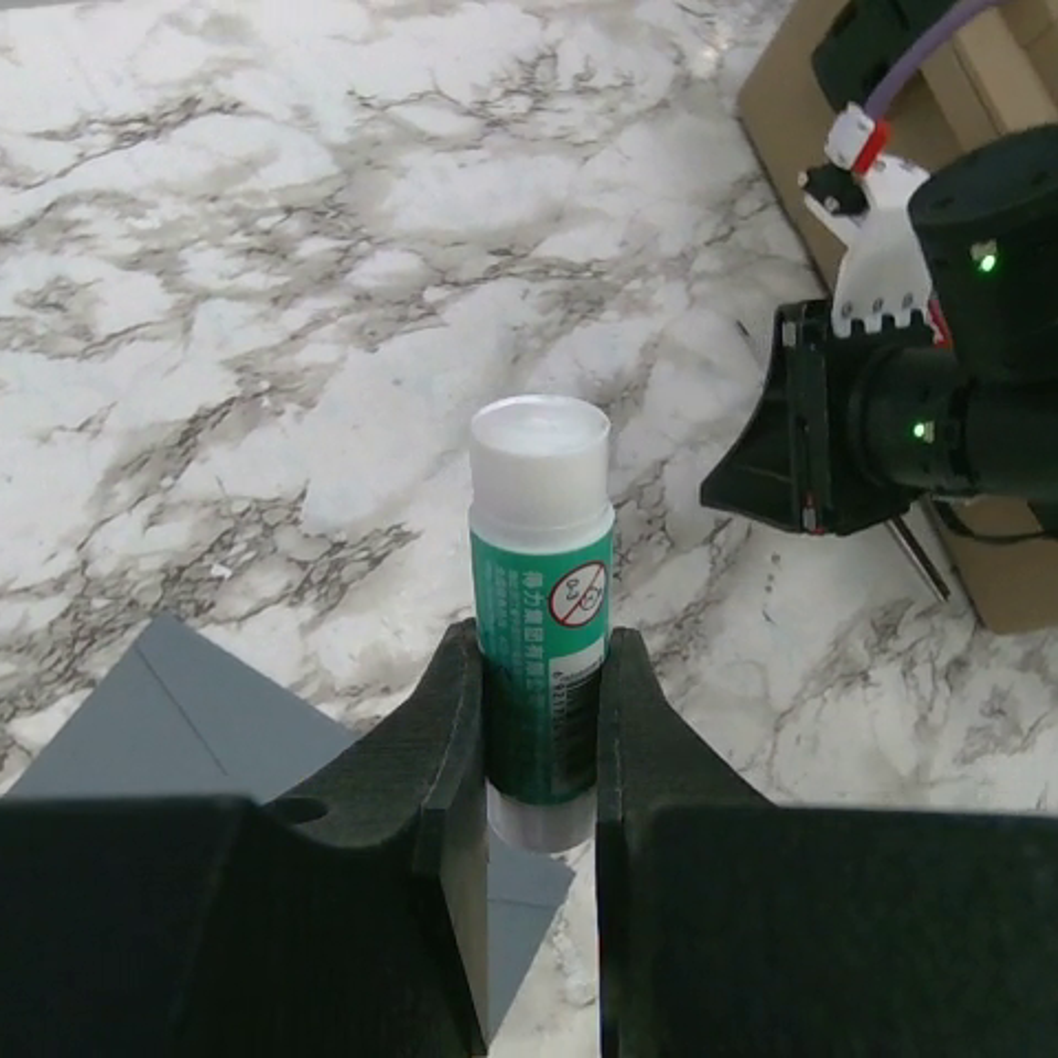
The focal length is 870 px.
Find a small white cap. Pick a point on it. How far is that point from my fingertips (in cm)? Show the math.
Where the fingertips would meet: at (554, 649), depth ≈ 14.9 cm
Small white cap: at (538, 450), depth ≈ 10.3 cm
Forward = object depth - fingertip depth = 10.3 - 14.9 = -4.6 cm
Right of the fingertips ≈ 0.0 cm
Down from the fingertips ≈ -2.9 cm
Total distance = √(forward² + right² + down²) = √((-4.6)² + 0.0² + (-2.9)²) = 5.4 cm
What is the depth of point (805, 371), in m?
0.353
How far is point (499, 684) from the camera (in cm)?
11.4
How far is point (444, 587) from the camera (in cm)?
42.2
